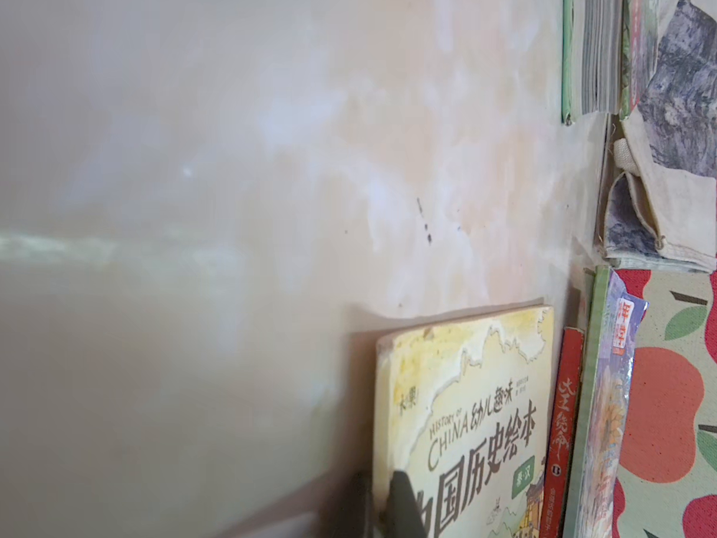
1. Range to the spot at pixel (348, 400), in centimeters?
9.0 cm
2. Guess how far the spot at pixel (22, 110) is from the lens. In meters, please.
0.043 m
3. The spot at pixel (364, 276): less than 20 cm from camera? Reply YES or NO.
YES
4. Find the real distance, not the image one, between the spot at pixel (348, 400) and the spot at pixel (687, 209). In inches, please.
18.7 in
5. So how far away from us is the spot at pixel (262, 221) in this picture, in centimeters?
6.7 cm
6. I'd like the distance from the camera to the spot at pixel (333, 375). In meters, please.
0.085 m
